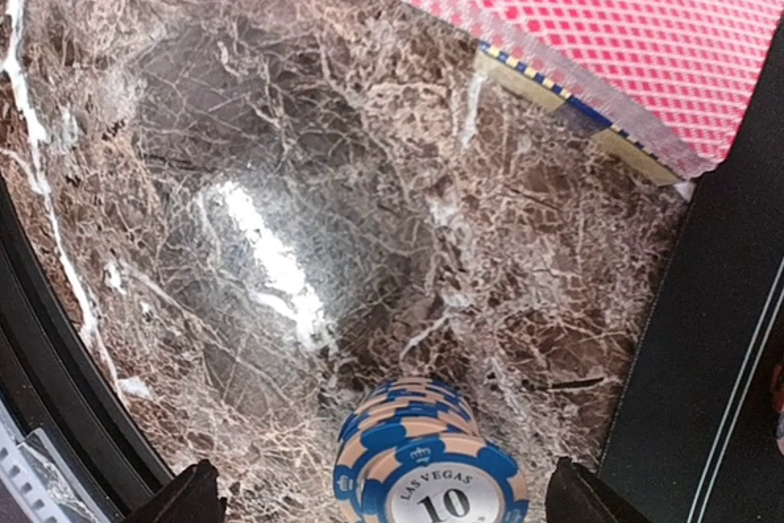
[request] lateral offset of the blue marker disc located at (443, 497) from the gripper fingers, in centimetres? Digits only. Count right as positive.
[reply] 1.3
